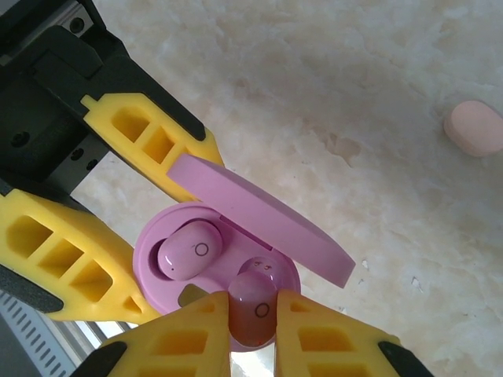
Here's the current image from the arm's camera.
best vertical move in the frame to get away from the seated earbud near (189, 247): down
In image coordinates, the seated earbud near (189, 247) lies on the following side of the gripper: left.
